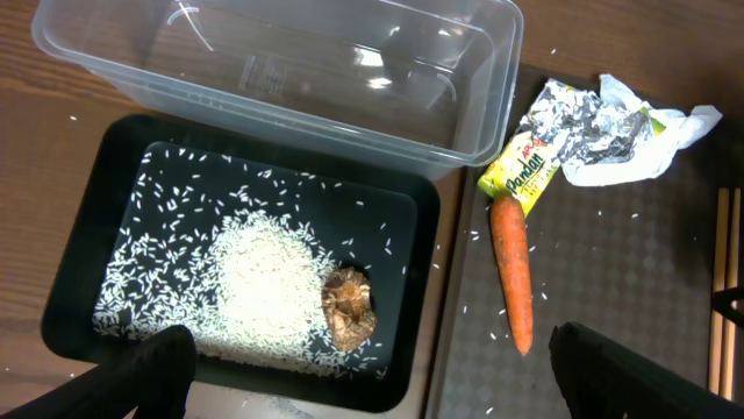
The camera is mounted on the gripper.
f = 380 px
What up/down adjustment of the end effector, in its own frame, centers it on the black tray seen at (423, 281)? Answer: down by 11.7 centimetres
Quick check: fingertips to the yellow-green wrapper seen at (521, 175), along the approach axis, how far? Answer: 25.3 centimetres
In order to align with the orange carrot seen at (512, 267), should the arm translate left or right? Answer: right
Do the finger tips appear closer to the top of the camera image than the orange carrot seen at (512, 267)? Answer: no
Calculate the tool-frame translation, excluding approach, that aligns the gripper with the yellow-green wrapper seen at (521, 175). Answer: right by 13.4 centimetres, then down by 5.1 centimetres
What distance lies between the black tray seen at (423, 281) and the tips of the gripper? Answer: 22.0 centimetres
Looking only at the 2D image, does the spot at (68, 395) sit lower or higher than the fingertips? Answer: lower
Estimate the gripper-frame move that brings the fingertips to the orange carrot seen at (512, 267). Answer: right by 11.7 centimetres, then down by 11.2 centimetres, then forward by 19.6 centimetres
